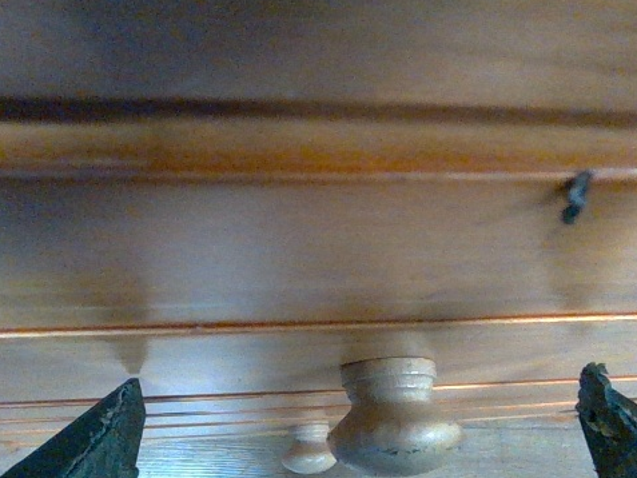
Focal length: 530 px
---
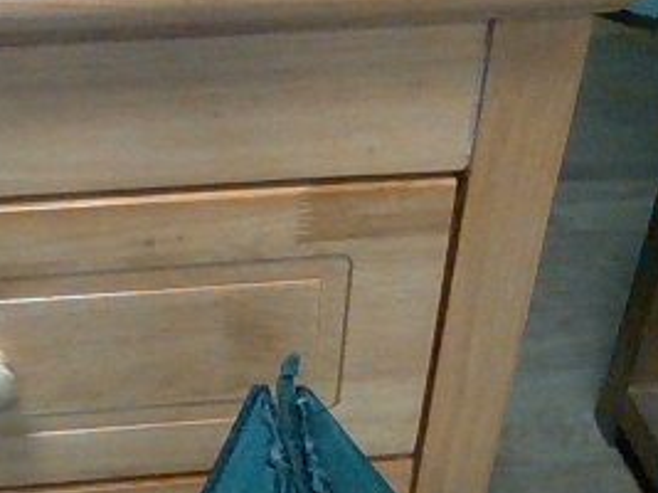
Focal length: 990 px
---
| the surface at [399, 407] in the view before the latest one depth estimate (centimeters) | 9.4 |
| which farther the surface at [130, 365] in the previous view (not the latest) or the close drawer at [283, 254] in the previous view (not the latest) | surface at [130, 365] in the previous view (not the latest) |
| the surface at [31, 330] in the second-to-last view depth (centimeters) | 7.7 |
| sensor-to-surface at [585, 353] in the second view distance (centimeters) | 93.3 |
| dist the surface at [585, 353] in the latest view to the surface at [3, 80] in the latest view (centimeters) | 72.1 |
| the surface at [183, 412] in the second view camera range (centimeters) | 41.4 |
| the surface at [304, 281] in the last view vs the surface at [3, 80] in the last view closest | surface at [3, 80] in the last view |
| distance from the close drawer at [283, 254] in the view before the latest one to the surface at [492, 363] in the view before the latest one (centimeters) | 7.6 |
